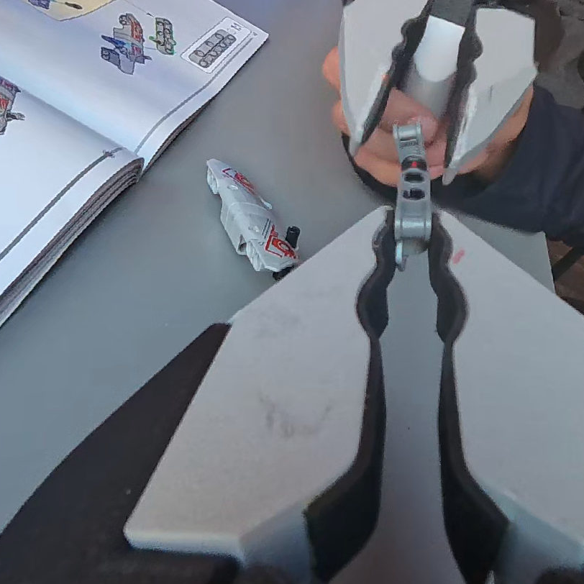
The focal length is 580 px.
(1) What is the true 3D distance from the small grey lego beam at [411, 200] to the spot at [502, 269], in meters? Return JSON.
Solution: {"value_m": 0.035}
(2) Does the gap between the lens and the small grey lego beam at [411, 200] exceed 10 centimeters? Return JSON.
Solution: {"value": true}
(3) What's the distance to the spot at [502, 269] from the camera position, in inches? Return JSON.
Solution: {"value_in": 4.0}
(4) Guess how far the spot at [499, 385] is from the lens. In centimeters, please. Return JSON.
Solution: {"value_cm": 8.0}
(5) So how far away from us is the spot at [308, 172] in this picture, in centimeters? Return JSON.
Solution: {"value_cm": 31.1}
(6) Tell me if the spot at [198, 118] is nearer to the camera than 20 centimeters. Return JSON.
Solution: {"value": false}
